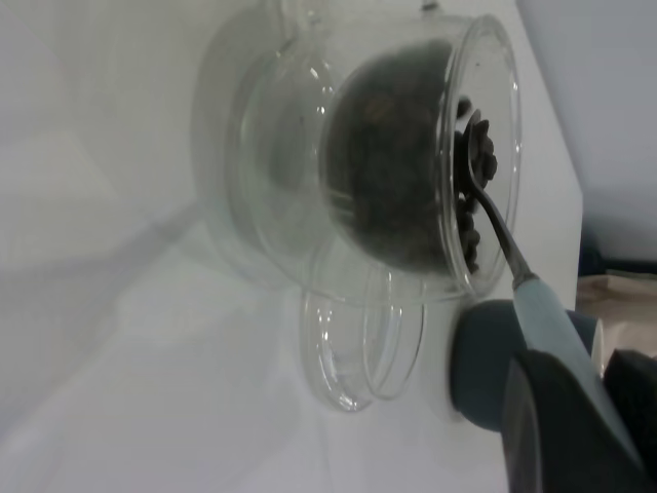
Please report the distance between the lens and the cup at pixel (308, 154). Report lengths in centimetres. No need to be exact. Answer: Estimated at 26 cm.
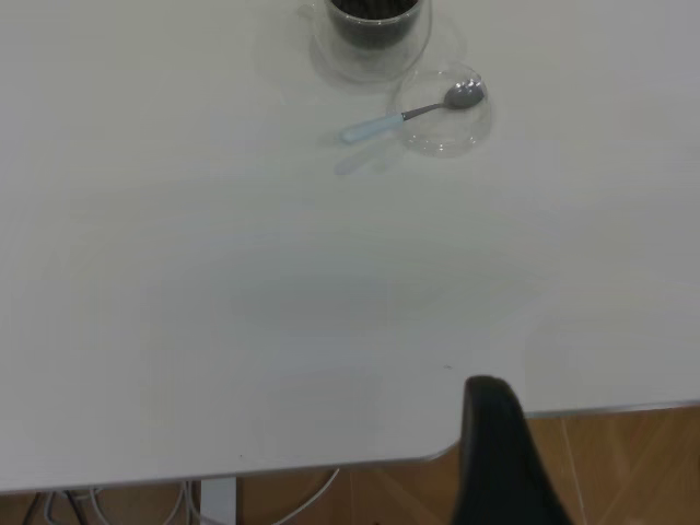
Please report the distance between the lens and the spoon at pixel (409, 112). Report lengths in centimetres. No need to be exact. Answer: Estimated at 58 cm.
